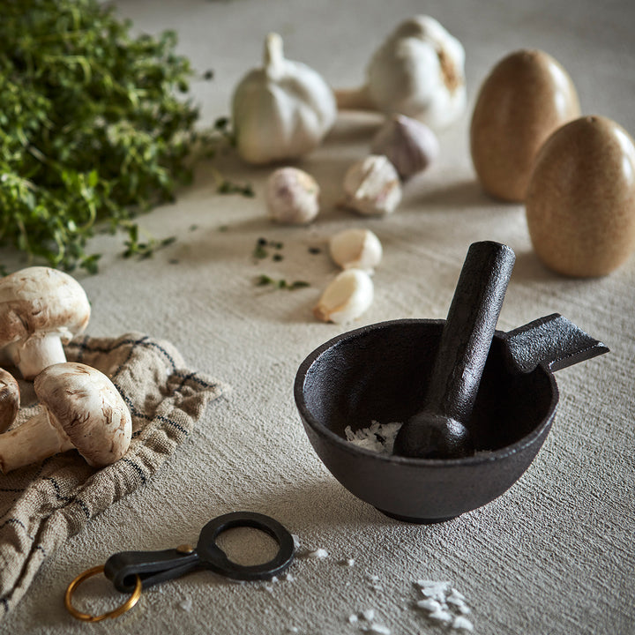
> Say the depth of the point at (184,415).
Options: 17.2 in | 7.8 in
17.2 in
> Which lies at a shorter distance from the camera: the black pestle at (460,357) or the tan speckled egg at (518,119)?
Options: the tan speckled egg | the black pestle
the black pestle
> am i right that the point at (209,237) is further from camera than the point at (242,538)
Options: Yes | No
Yes
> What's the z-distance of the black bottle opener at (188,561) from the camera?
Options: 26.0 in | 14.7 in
14.7 in
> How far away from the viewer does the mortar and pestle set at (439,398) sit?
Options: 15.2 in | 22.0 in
15.2 in
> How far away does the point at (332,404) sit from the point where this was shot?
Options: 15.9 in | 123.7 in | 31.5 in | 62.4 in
15.9 in
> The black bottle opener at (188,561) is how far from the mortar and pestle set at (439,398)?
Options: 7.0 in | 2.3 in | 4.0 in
4.0 in
